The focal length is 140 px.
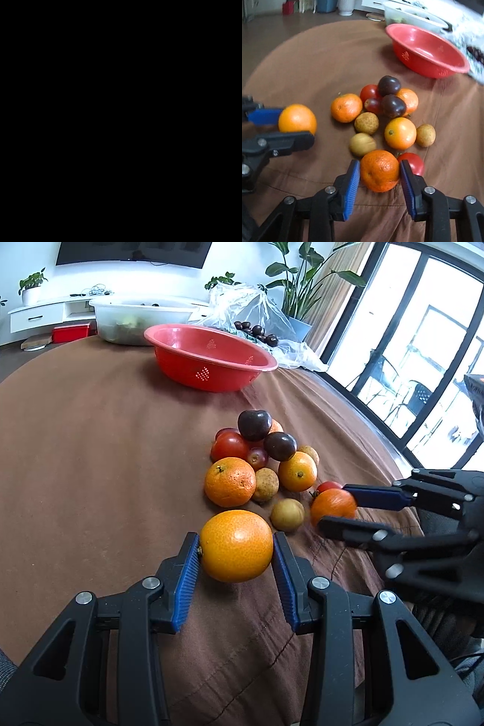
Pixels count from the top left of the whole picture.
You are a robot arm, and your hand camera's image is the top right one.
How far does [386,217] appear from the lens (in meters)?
0.119

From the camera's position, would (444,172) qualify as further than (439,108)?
No

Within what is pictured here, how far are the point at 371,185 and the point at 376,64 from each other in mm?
219

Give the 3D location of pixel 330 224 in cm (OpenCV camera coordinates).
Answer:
(-1.7, 4.8, 5.3)

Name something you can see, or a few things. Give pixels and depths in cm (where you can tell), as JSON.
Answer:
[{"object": "red tomato", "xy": [413, 162]}, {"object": "darker tangerine", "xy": [379, 170], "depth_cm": 11.1}]

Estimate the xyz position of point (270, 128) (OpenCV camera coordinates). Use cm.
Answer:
(-12.4, 0.8, 16.0)

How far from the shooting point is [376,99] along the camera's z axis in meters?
0.166

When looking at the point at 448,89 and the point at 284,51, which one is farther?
the point at 284,51

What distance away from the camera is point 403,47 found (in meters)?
0.209

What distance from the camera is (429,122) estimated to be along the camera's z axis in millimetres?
194

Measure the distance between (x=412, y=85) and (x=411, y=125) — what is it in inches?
4.55

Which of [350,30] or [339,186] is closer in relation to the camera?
[339,186]

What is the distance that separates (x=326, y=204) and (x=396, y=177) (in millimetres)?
68

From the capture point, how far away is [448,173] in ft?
0.493

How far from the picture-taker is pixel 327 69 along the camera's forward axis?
23.5cm

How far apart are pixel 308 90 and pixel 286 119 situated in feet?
0.318

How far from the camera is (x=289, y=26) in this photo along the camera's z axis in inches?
59.41

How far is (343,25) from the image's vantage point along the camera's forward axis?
0.377 metres
